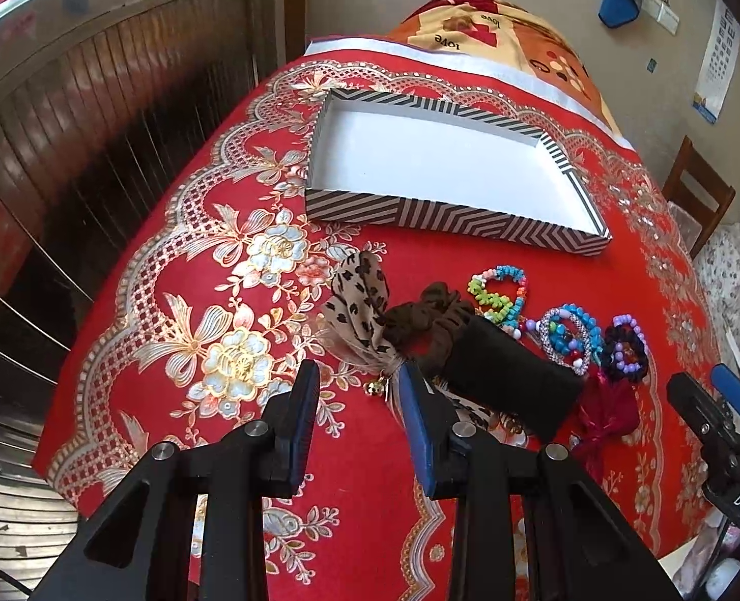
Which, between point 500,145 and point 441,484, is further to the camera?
point 500,145

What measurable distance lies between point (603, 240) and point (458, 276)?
0.611 ft

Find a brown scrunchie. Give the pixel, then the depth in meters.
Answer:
[427, 315], 0.210 meters

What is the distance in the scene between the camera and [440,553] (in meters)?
0.151

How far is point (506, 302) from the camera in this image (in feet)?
0.782

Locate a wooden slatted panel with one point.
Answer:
(82, 131)

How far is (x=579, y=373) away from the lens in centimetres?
21.0

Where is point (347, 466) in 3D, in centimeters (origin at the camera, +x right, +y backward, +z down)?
(-1.3, -17.8, 10.4)

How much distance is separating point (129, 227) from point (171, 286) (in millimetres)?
247

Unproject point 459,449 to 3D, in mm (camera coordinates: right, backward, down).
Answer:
(24, -74, 39)

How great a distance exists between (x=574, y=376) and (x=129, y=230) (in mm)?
550

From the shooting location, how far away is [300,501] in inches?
6.40

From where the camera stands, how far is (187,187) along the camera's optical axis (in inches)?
11.01

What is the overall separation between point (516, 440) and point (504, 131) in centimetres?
41.5

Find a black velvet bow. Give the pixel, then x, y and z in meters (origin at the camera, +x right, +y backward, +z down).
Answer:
(508, 376), at (0.091, -0.188, 0.050)

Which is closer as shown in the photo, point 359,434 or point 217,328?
point 359,434

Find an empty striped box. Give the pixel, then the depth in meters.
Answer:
[433, 218], 0.261 meters

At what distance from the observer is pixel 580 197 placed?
31.8 centimetres

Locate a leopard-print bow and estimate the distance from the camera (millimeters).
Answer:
(356, 310), 194 millimeters

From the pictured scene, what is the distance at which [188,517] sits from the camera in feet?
0.186

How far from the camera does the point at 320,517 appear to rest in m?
0.159

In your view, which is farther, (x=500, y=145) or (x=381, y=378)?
(x=500, y=145)
